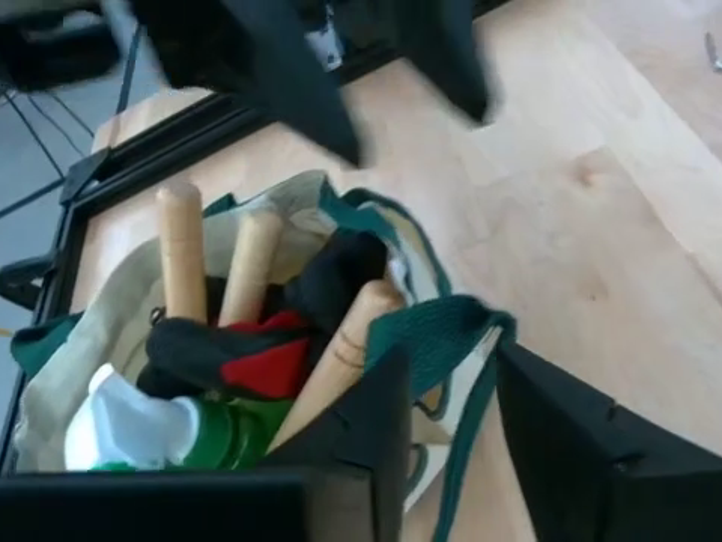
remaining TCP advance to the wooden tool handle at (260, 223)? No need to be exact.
76 mm
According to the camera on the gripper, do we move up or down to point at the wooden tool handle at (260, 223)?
Up
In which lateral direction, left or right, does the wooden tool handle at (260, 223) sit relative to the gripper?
Left
